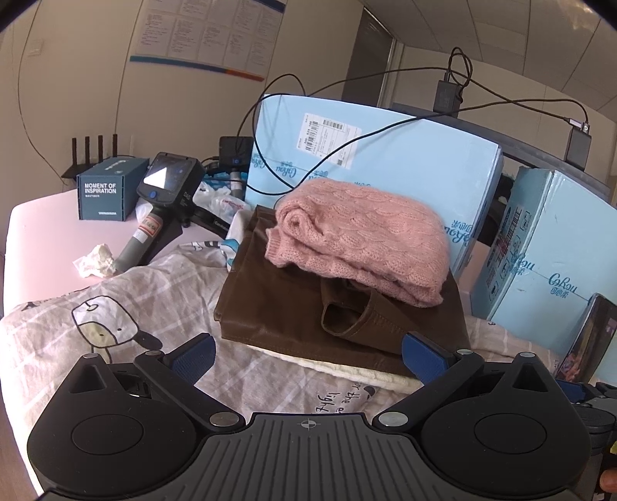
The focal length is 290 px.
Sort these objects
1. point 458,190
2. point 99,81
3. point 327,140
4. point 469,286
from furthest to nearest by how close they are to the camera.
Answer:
1. point 99,81
2. point 469,286
3. point 327,140
4. point 458,190

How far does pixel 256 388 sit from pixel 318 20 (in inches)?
121.21

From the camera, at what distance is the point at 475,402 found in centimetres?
6.1

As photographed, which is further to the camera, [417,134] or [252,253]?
[417,134]

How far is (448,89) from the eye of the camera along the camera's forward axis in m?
0.395

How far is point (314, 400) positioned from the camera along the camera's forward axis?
24.1 centimetres

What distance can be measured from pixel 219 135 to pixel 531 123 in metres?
3.768

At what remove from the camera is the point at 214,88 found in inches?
67.54

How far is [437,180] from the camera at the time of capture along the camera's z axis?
1.231 ft

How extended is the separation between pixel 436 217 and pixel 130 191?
0.563 m

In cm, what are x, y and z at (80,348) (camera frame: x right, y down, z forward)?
(-20.6, 7.5, 18.8)

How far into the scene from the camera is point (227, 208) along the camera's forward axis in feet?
1.861

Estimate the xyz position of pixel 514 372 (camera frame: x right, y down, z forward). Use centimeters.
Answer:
(6.6, 3.5, 7.1)

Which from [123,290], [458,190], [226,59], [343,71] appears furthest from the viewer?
[343,71]

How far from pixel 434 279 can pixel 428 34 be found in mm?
4162

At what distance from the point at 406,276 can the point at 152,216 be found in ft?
1.110

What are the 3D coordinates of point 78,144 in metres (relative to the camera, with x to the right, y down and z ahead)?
(-1.347, -0.698, 1.150)

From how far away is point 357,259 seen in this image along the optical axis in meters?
0.286

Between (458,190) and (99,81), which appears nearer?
(458,190)

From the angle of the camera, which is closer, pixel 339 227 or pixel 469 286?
pixel 339 227

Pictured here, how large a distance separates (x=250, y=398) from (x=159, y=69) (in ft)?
6.453

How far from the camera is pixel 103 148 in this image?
1.214 metres

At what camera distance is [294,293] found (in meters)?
0.290
